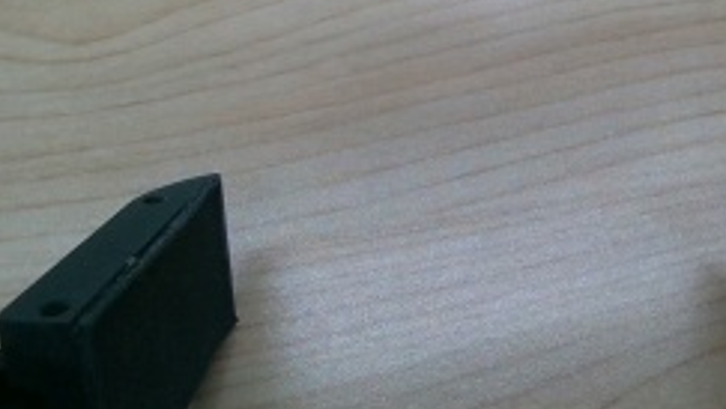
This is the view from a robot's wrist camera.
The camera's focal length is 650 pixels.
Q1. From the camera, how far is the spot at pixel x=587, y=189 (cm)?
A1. 11.0 centimetres

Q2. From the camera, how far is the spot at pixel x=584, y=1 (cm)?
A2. 12.6 centimetres

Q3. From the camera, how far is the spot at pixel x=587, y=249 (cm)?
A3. 10.6 centimetres

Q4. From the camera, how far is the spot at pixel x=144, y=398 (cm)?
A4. 7.2 centimetres

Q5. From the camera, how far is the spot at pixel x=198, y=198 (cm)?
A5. 8.5 centimetres

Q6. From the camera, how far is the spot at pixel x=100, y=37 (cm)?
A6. 13.4 centimetres

